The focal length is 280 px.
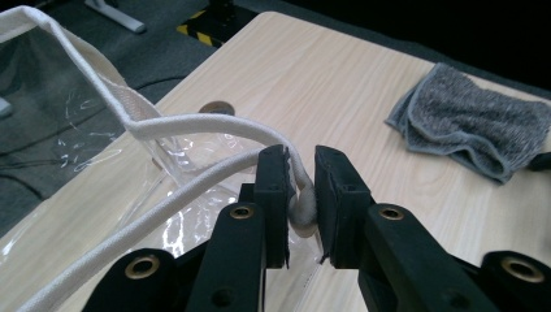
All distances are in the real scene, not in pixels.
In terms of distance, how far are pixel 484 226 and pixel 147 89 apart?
135.2 cm

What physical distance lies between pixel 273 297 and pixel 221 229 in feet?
0.72

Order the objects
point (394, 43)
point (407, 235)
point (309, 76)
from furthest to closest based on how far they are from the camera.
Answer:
point (394, 43) → point (309, 76) → point (407, 235)

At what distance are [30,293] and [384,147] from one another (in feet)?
1.29

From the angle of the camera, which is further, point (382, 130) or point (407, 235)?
point (382, 130)

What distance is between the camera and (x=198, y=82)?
412 mm

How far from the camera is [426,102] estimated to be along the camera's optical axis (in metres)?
0.34

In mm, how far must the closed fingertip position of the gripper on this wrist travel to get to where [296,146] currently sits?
234

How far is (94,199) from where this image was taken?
316mm

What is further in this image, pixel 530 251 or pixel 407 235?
pixel 530 251

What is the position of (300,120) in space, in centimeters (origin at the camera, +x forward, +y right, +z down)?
(36.7, 3.3, -4.7)

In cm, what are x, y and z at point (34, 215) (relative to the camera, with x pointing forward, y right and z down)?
(30.8, -26.5, 6.5)

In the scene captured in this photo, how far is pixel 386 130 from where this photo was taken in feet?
1.16

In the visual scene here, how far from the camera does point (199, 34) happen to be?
4.885 ft

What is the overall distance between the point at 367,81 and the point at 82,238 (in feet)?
1.31

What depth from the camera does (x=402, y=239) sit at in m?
0.06

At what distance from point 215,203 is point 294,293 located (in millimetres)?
123

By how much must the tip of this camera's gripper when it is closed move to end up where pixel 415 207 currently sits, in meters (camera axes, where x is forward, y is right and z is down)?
(0.184, 0.138, 0.047)

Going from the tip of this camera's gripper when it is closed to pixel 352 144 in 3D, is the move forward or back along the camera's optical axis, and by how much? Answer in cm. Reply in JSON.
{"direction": "forward", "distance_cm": 23.0}

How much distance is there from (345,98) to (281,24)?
0.20m

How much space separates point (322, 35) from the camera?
0.46 metres

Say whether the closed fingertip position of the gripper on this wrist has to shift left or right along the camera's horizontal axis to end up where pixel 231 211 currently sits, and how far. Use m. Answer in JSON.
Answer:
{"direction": "left", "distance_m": 0.021}

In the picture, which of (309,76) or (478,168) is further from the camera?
(309,76)

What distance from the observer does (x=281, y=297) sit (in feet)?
0.83

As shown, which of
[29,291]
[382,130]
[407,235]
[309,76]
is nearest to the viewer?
[407,235]

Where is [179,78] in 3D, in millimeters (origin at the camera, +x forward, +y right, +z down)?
(1334, -453, -368)

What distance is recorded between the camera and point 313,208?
103 mm
